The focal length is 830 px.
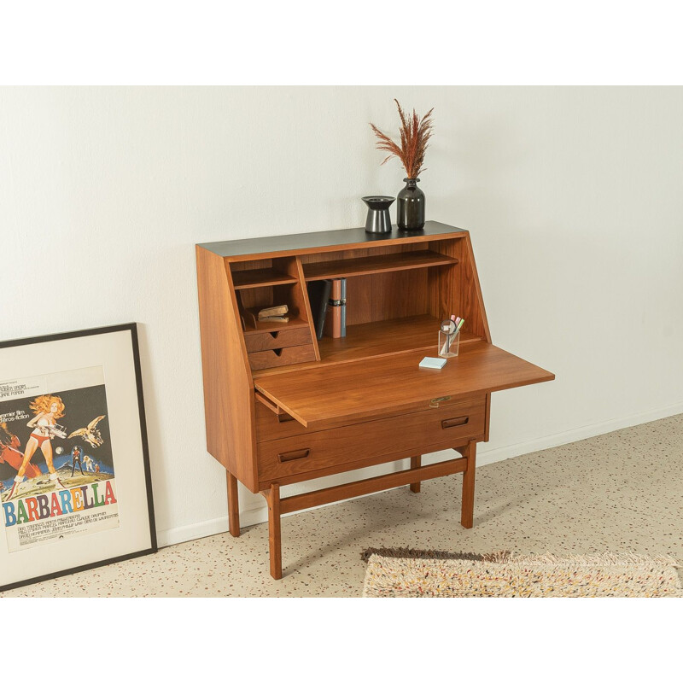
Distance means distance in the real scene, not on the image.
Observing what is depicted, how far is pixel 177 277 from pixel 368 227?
76 cm

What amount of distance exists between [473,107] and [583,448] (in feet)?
5.90

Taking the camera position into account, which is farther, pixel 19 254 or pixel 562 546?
pixel 562 546

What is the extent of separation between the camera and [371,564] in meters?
3.14

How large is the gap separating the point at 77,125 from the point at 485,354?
1666mm

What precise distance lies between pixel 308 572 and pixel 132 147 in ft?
5.48

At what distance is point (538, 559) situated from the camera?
318 cm

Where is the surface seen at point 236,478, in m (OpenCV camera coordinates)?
(-0.40, 0.52, 3.17)

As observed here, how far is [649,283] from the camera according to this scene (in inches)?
169

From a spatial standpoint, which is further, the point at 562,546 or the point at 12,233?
the point at 562,546

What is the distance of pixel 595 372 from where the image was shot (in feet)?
14.0

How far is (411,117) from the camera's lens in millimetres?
3330

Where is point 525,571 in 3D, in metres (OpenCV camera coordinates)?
(0.68, 0.85, 3.08)

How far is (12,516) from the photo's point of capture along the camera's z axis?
297 cm

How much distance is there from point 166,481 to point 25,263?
1.00m

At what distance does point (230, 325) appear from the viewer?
9.44ft

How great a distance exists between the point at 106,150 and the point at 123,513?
1346 millimetres

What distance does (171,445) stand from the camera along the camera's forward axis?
10.6 feet

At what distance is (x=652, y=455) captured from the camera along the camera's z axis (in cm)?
410

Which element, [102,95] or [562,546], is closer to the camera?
[102,95]

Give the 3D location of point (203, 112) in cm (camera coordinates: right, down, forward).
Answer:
(-49, -81, 295)
